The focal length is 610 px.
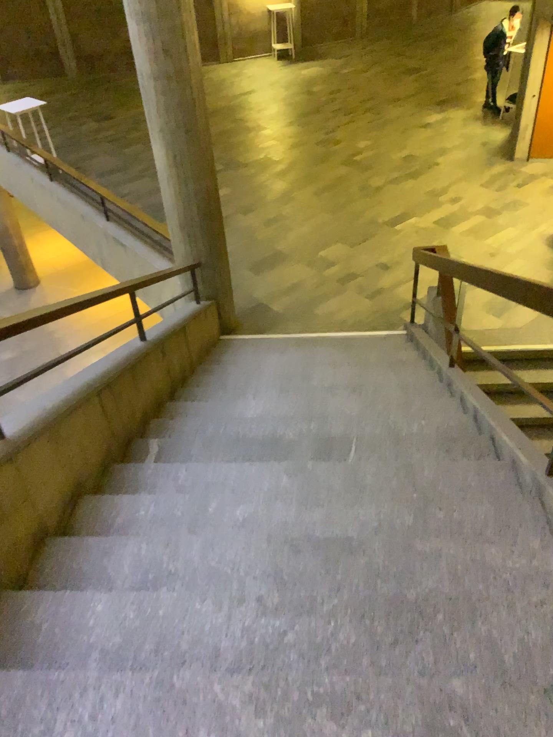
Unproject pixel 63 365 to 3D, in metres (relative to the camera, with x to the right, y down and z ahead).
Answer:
(-1.02, 0.02, 2.96)

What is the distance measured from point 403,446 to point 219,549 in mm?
1298

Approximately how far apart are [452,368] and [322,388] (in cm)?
92

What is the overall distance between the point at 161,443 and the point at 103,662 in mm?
1782

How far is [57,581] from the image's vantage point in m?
2.13

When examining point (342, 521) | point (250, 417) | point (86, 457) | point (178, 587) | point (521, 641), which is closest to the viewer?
point (521, 641)

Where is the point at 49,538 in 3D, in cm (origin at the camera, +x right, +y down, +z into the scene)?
(-88, 69, 239)

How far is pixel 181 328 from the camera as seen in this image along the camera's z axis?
4707 millimetres

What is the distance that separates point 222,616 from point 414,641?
1.90ft

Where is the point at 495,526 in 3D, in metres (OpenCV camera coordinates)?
(0.85, 0.64, 2.37)

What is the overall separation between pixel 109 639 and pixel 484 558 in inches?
50.7

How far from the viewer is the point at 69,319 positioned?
9.77 ft

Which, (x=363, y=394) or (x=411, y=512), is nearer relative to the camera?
(x=411, y=512)

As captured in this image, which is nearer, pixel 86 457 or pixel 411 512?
pixel 411 512

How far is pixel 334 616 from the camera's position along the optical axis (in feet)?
6.10

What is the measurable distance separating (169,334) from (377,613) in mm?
2928

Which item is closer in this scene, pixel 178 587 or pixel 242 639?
pixel 242 639

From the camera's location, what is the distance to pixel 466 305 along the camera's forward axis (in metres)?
4.41

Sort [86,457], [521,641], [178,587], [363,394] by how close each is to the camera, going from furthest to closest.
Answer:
[363,394] → [86,457] → [178,587] → [521,641]

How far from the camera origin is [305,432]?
3.50 meters

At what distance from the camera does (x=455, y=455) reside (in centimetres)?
303

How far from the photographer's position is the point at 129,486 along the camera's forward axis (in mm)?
2840

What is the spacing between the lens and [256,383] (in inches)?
179
